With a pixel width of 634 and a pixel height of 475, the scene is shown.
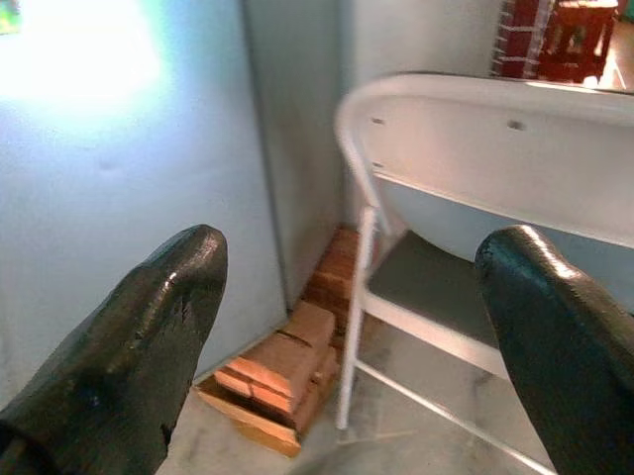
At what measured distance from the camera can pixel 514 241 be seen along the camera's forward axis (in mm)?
89

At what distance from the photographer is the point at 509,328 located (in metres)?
0.09

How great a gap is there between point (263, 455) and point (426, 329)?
49.3cm

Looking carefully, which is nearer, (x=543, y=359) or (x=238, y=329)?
(x=543, y=359)

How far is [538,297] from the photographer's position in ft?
0.25

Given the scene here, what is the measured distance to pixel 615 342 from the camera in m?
0.06

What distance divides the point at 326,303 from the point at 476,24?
66.6cm

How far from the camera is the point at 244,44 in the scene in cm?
53.8

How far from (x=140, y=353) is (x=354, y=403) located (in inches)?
36.45

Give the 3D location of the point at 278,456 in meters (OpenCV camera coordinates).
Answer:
(-0.080, 0.464, 0.833)

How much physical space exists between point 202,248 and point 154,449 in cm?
3.9

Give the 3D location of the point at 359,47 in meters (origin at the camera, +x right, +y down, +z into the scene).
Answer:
(0.094, -0.418, 0.888)

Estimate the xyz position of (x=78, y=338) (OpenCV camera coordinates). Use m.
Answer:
(-0.037, 0.016, 0.063)

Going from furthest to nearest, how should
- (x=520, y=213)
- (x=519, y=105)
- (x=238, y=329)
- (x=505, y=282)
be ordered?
(x=238, y=329) > (x=520, y=213) > (x=519, y=105) > (x=505, y=282)

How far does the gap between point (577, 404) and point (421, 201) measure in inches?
20.84

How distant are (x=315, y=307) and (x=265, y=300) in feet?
0.52

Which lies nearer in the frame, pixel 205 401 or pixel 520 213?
pixel 520 213

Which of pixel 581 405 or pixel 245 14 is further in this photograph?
pixel 245 14

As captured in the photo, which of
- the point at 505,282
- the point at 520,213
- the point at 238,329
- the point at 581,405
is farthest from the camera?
the point at 238,329

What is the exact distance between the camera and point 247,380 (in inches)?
32.29

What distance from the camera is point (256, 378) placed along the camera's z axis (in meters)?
0.81

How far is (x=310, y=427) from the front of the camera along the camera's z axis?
858 mm

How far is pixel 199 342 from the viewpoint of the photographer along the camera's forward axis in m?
0.08
